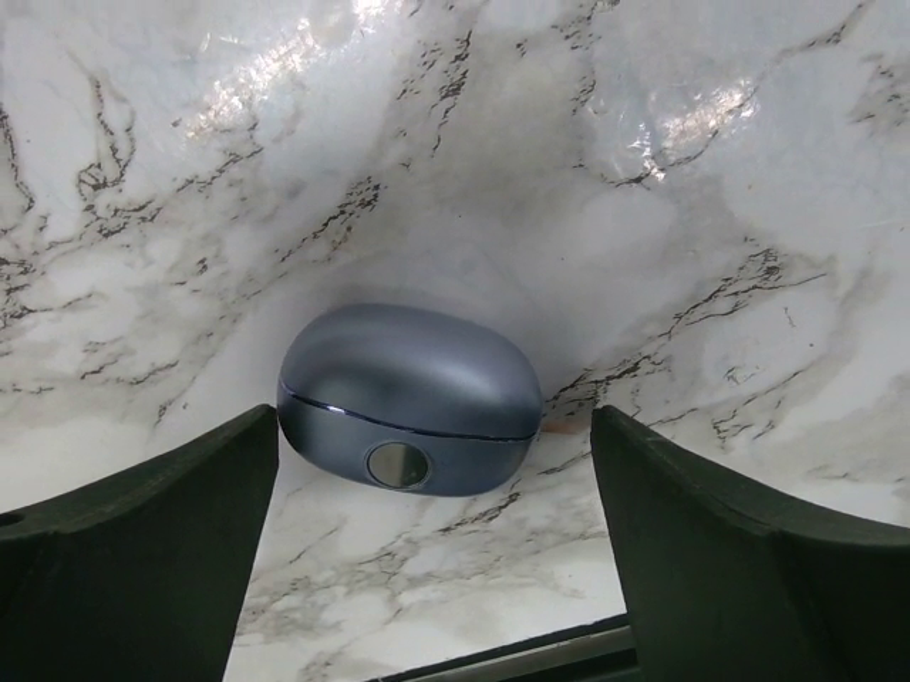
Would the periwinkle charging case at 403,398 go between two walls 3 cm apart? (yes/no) No
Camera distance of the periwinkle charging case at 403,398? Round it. Roughly 0.12 m
